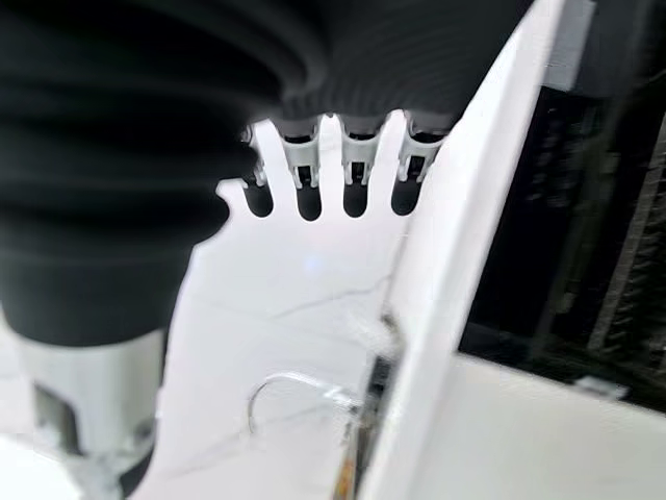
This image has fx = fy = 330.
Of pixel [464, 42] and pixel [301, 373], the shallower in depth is pixel [464, 42].
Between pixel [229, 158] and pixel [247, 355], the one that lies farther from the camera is pixel [247, 355].
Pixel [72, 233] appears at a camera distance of 5 cm.
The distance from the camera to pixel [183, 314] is 70 cm.
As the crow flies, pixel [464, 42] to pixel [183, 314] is 72 cm.
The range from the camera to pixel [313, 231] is 67 cm.
